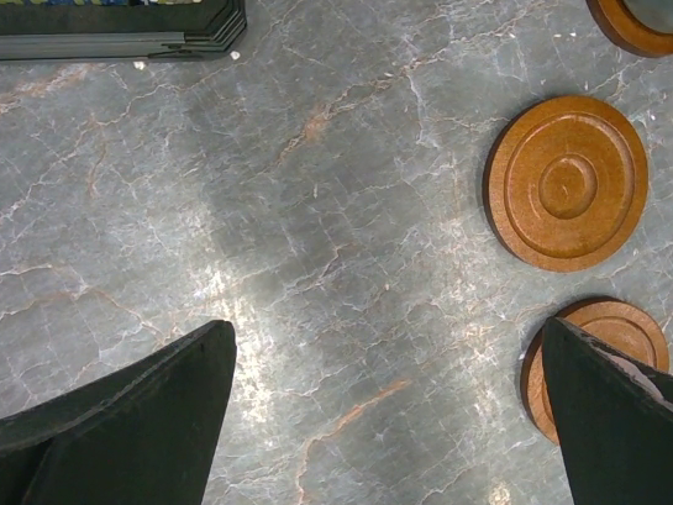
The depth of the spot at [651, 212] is 34.2 cm.
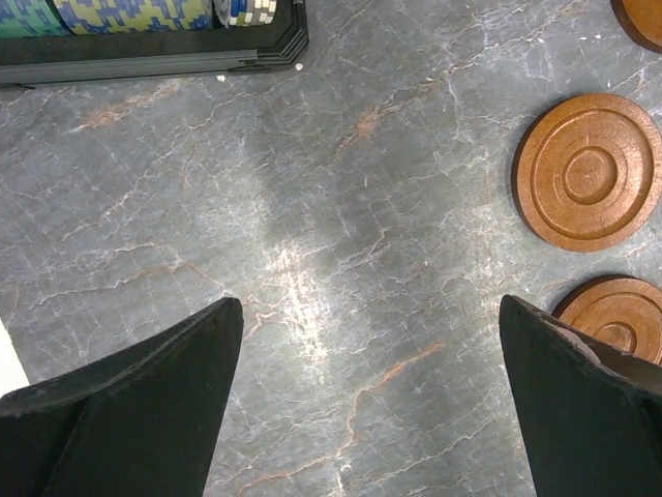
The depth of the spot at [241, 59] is 23.8 cm.
